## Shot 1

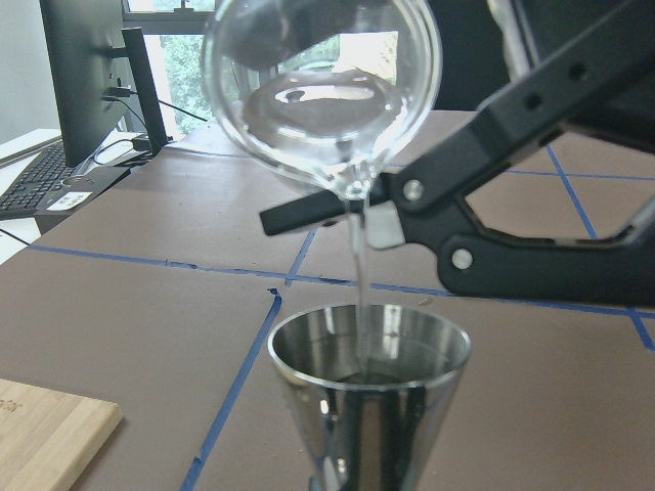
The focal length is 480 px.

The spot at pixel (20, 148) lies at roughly 52.8 inches from the camera.
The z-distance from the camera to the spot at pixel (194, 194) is 32.8 inches.
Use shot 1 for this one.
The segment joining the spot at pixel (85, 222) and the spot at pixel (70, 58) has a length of 11.7 inches.
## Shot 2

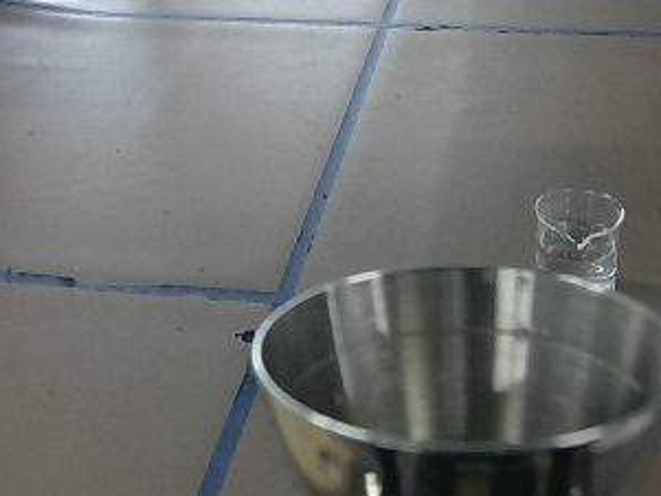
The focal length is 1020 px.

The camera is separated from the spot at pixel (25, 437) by 21.2 inches.
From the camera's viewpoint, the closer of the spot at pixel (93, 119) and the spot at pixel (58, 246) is the spot at pixel (58, 246).
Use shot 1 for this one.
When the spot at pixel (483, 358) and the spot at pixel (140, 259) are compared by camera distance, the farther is the spot at pixel (140, 259).
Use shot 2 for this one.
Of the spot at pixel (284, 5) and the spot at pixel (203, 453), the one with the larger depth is the spot at pixel (284, 5).
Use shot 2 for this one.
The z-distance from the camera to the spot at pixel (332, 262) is 25.3 inches.
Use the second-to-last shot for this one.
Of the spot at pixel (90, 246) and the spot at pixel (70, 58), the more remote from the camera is the spot at pixel (70, 58).
